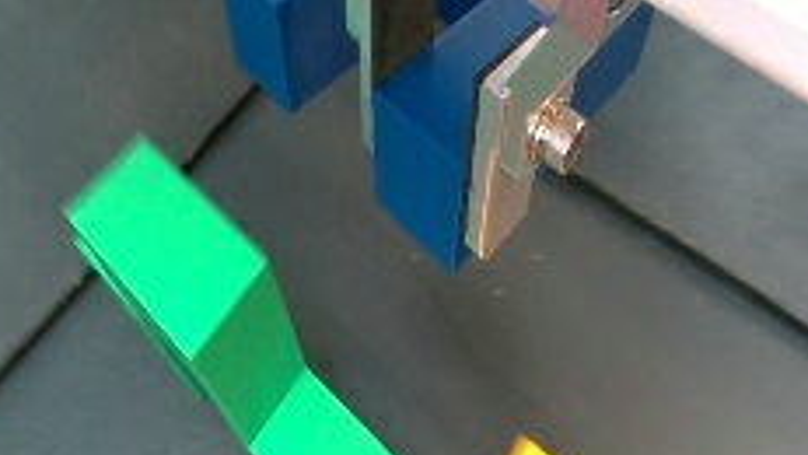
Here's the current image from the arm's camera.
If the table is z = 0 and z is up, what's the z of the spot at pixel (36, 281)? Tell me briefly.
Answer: It's 1.6 cm up.
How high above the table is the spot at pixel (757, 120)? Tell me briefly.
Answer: Its height is 4.5 cm.
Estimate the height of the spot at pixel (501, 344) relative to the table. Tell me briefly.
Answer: It's 0.0 cm up.
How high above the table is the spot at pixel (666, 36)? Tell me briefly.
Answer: It's 5.3 cm up.
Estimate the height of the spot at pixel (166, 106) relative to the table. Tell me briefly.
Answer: Its height is 2.4 cm.
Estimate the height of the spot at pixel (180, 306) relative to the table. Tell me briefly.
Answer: It's 10.0 cm up.
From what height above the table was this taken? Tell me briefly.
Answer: It's 23.1 cm up.
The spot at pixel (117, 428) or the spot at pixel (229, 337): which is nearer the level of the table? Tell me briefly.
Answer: It's the spot at pixel (117, 428).
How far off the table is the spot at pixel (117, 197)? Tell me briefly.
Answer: It's 10.0 cm up.
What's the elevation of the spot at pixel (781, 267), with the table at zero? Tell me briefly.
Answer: It's 1.7 cm up.
